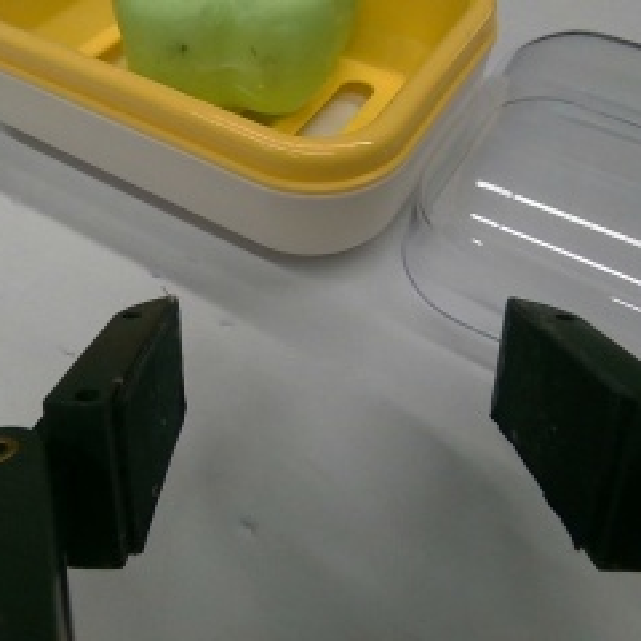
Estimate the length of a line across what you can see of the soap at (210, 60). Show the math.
Real span: about 5.2 cm
Edges: (126, 60), (337, 60)
Span in the image = 337 - 126 = 211 px
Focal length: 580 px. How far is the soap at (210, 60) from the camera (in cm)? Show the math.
Distance = focal length * real span / span in the image = 580 * 5.2 / 211 = 14.3 cm
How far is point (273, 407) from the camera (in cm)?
12.1
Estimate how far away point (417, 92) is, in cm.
12.3
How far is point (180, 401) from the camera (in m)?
0.109
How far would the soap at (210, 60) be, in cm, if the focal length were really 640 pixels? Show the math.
Distance = focal length * real span / span in the image = 640 * 5.2 / 211 = 15.8 cm
